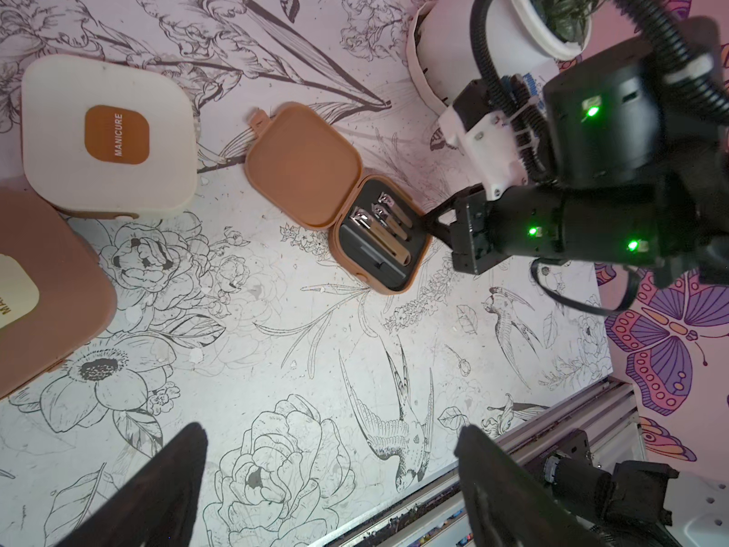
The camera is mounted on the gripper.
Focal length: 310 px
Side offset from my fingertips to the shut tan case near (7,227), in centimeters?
Left 20.9 centimeters

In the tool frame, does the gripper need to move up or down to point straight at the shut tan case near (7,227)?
Up

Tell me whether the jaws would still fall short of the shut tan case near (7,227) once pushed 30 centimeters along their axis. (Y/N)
N

